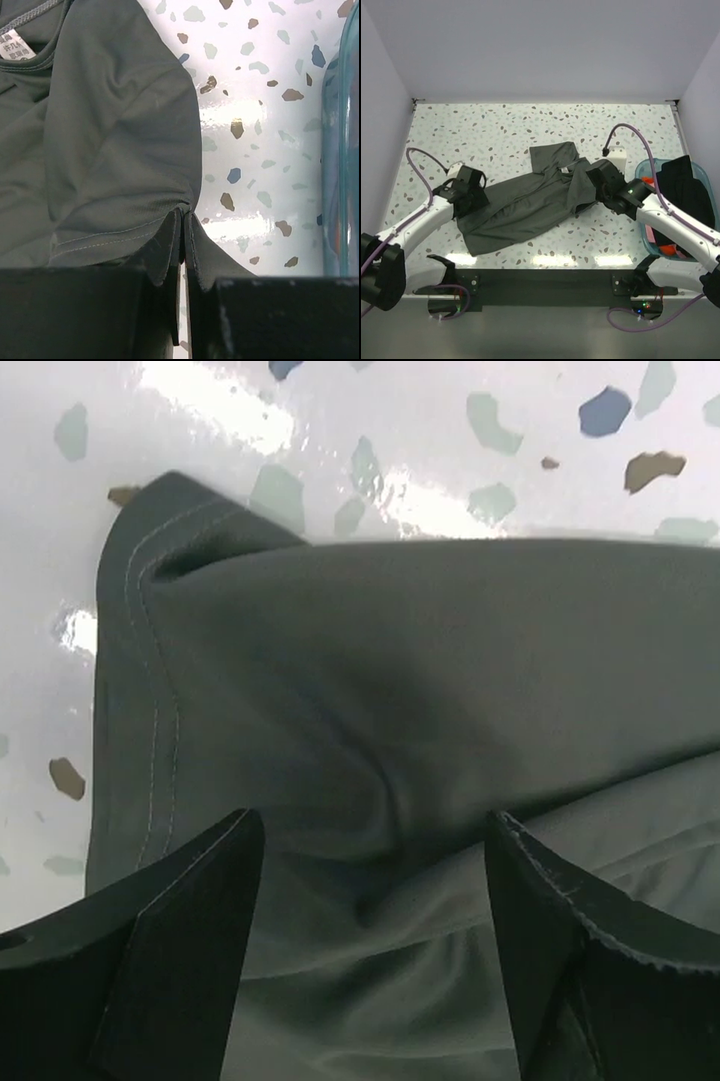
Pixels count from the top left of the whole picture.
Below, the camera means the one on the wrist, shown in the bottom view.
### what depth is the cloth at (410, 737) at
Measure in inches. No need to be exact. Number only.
7

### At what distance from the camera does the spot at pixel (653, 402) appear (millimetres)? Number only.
161

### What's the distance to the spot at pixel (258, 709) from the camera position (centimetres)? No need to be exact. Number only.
17

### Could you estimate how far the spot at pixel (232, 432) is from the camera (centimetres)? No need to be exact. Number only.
16

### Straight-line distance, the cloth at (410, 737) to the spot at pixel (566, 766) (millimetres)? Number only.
55

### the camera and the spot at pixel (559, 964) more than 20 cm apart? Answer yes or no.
no

